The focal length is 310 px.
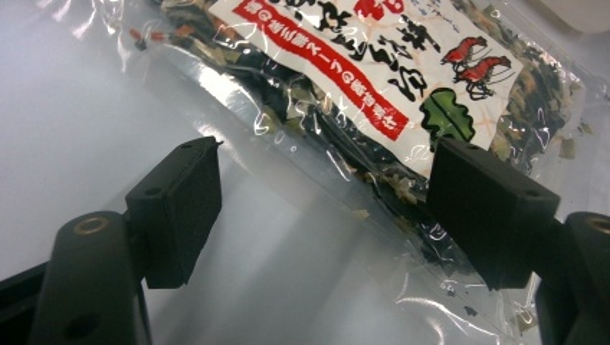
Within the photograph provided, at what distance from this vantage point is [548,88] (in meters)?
0.161

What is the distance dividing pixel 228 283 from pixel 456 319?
8.3cm

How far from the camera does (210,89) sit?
10.4cm

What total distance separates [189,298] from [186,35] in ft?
0.285

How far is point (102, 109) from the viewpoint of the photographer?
0.344ft

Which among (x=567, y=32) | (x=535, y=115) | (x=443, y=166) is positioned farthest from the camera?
(x=567, y=32)

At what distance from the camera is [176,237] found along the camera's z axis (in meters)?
0.069

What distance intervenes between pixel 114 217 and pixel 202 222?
0.073ft

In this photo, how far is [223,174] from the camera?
0.110 metres

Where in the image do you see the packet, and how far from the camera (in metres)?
(374,79), 0.122 metres

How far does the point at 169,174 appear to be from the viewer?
73 mm

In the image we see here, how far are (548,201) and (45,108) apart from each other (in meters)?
0.144

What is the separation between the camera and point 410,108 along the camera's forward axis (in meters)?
0.122

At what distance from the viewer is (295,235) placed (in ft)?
0.362

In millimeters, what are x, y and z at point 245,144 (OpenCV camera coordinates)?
(-22, -10, 116)

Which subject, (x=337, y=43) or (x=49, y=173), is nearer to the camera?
(x=49, y=173)

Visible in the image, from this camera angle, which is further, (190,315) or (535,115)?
(535,115)

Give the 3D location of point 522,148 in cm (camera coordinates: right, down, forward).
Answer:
(9.7, -1.1, 13.8)
